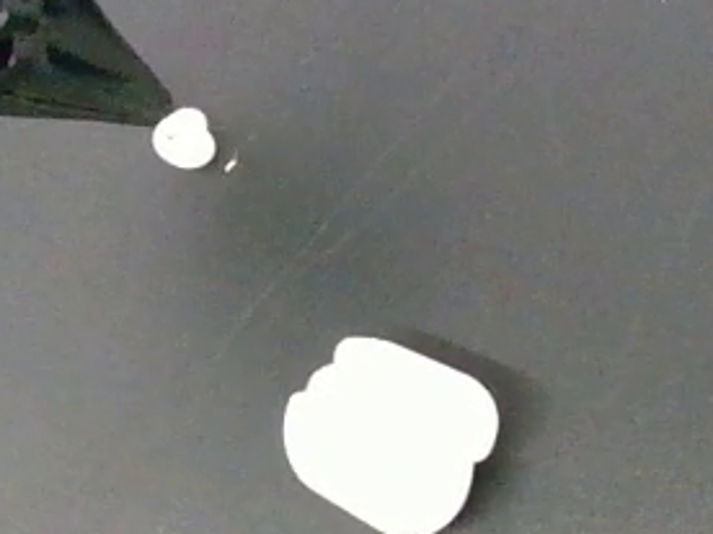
<question>Q: distance between the point at (567,114) and the point at (40,47), in inches?</question>
<answer>7.0 in</answer>
<question>Depth to the point at (453,78), please. Use inches.</question>
<answer>16.0 in</answer>
<question>Please report the distance between the lens and the point at (355,349). Use inches.</question>
<answer>13.6 in</answer>
<question>Now determine: the point at (672,34) or the point at (127,349), which is farther from the camera?</question>
<answer>The point at (127,349)</answer>
<question>Would you say the point at (40,47) lies more than 36 in from where the camera is? Yes or no?</question>
<answer>No</answer>
